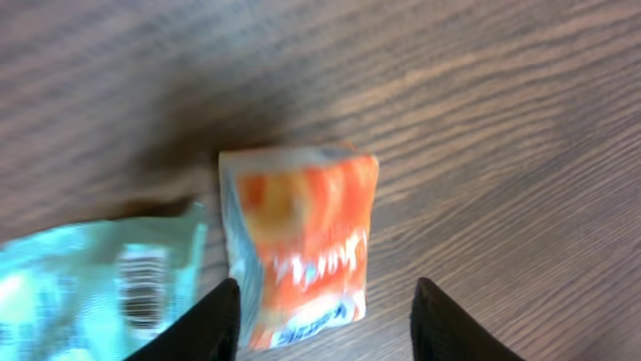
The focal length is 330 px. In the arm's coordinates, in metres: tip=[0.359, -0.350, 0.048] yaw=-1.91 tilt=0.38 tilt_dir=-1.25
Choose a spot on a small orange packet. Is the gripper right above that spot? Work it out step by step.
Small orange packet: at (296, 191)
Where the gripper would land: (302, 264)
Gap right in the image ~ -0.001 m
Gap up in the image ~ 0.026 m
Image right, in the arm's axes = (cos(yaw), sin(yaw)) = (cos(-1.91), sin(-1.91)) = (-0.333, -0.943)
Image up, in the arm's axes = (-sin(yaw), cos(yaw)) = (0.943, -0.333)
Move = gap right * image right + gap up * image up = -0.001 * (-0.333, -0.943) + 0.026 * (0.943, -0.333) = (0.025, -0.008) m
Goal = tip + move = (0.359, -0.350) + (0.025, -0.008) = (0.384, -0.358) m
Distance to move = sqrt(0.025**2 + (-0.008)**2) = 0.026 m
Lined up (within 0.02 m)? 0.026 >= 0.02, so no
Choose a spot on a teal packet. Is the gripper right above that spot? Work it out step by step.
Teal packet: at (98, 276)
Where the gripper would land: (302, 264)
Gap right in the image ~ -0.066 m
Gap up in the image ~ -0.001 m
Image right, in the arm's axes = (cos(yaw), sin(yaw)) = (cos(-1.91), sin(-1.91)) = (-0.333, -0.943)
Image up, in the arm's axes = (-sin(yaw), cos(yaw)) = (0.943, -0.333)
Move = gap right * image right + gap up * image up = -0.066 * (-0.333, -0.943) + (-0.001) * (0.943, -0.333) = (0.021, 0.063) m
Goal = tip + move = (0.359, -0.350) + (0.021, 0.063) = (0.380, -0.287) m
Distance to move = sqrt(0.021**2 + 0.063**2) = 0.066 m
Lined up (within 0.02 m)? 0.066 >= 0.02, so no
